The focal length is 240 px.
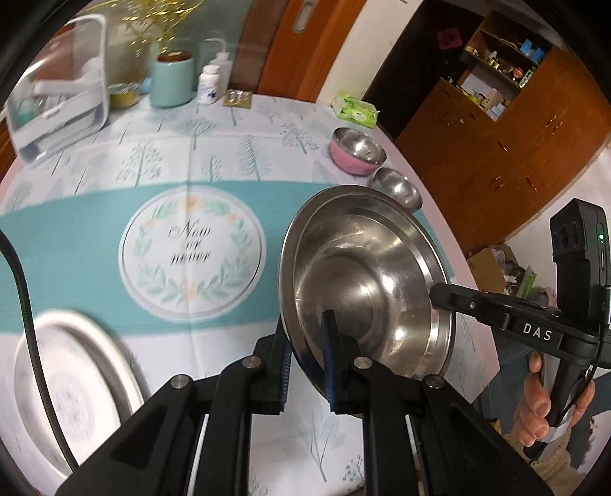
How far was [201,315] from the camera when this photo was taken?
0.245 metres

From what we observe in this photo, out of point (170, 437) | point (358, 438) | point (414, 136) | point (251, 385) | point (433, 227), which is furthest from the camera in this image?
point (414, 136)

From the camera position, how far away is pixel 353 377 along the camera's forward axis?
0.244 ft

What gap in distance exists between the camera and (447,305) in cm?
15.7

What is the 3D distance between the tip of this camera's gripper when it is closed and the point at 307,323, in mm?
15

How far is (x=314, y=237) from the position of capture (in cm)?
15.4

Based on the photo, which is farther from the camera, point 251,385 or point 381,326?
point 381,326

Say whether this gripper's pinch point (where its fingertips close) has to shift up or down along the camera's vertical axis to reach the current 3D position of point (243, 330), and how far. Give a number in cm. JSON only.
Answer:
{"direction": "down", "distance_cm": 4.8}

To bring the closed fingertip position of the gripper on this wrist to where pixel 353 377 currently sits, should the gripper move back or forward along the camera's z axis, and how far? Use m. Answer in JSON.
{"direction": "back", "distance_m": 0.056}

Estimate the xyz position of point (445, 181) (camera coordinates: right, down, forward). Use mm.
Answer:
(1177, -642, 1616)

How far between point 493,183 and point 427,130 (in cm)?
79.0

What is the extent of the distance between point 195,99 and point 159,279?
1.607 feet

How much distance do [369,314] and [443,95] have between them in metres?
2.234

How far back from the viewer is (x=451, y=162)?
1.531 meters

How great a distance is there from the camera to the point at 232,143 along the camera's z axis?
403 millimetres

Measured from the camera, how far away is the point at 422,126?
5.545 ft

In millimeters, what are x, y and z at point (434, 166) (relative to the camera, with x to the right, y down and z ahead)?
(1125, -800, 1689)

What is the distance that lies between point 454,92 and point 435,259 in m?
2.130

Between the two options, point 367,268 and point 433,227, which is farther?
point 433,227

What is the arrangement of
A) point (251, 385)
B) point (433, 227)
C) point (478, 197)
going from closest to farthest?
point (251, 385), point (433, 227), point (478, 197)

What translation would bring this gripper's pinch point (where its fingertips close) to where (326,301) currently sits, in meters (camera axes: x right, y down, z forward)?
(0.016, -0.006, 0.029)

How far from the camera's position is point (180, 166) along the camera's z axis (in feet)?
1.100

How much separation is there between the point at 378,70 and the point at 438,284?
29.60 inches

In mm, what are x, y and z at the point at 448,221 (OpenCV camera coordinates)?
(1198, -308, 1661)

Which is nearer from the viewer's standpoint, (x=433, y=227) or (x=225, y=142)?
(x=225, y=142)

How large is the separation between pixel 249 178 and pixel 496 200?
1756 millimetres

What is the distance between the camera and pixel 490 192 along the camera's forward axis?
1.278 meters
